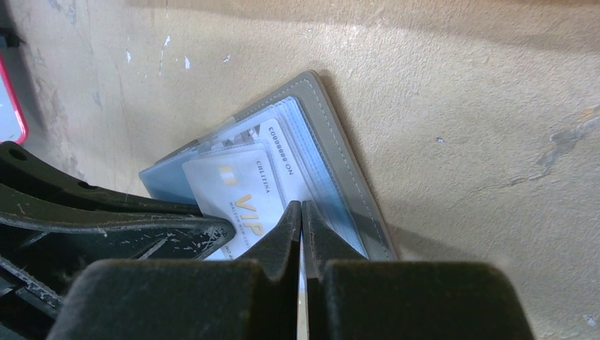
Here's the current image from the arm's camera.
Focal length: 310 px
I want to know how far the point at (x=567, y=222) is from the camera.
It's about 3.9 in away.
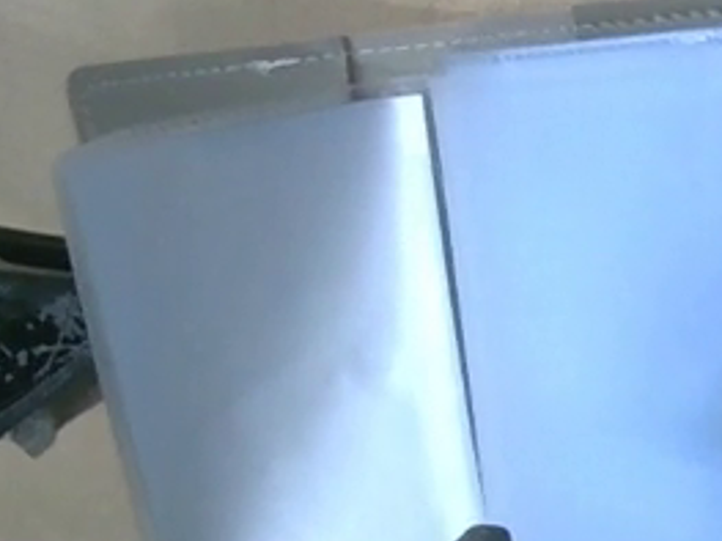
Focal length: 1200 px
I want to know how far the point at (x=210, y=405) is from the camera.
It's about 8.2 in away.
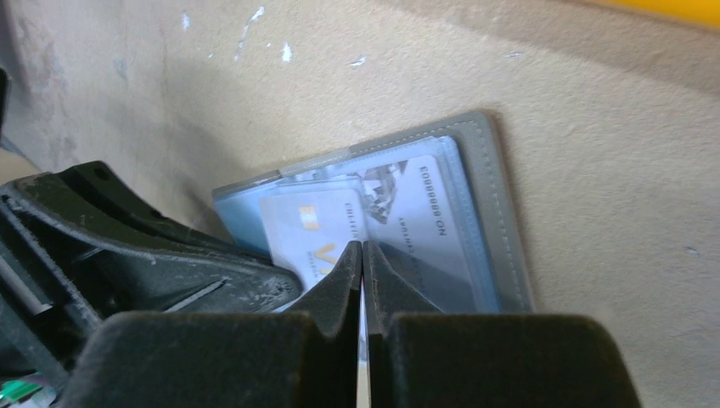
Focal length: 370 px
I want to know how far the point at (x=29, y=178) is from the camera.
It's about 5.8 in away.
